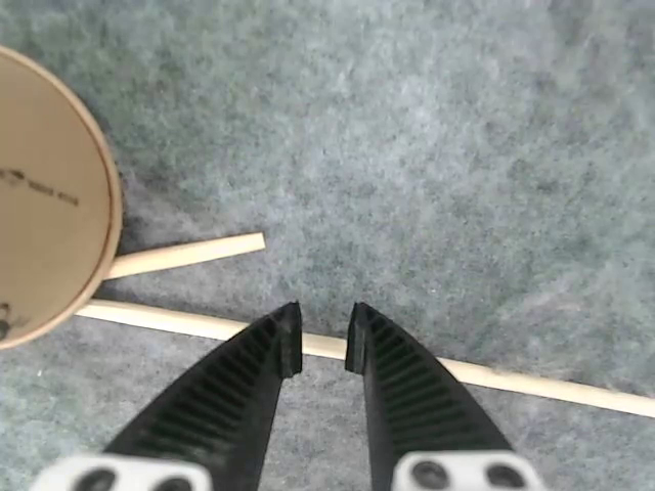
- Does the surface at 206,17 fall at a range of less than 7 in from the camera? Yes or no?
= yes
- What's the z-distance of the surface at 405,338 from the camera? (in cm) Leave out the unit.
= 11.3
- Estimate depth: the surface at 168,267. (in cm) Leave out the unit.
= 12.7
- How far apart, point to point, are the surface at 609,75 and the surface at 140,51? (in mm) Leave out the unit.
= 120
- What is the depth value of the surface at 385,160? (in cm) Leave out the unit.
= 12.5
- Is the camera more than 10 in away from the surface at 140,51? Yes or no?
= no
